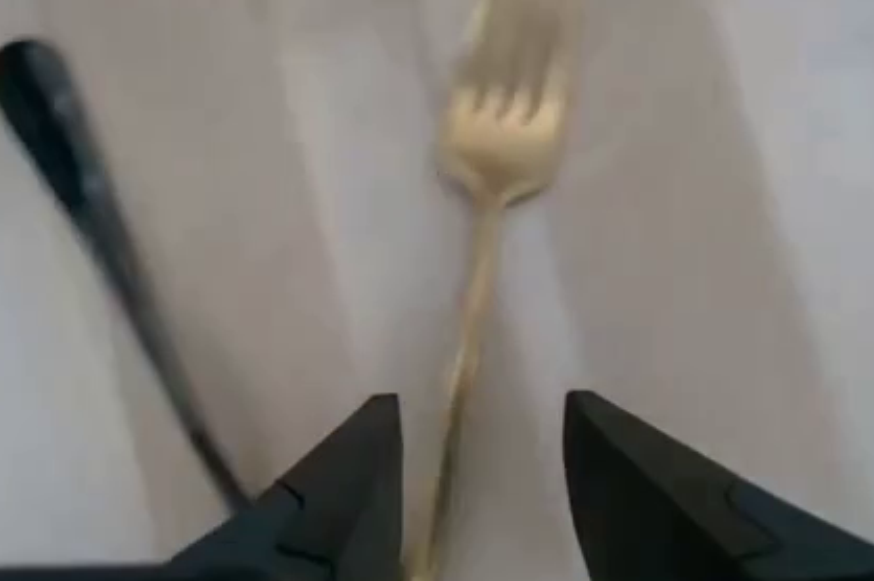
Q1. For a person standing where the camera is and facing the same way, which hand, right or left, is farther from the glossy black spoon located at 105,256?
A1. right

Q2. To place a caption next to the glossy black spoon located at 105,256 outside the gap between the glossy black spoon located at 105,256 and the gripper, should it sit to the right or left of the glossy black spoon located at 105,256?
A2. left

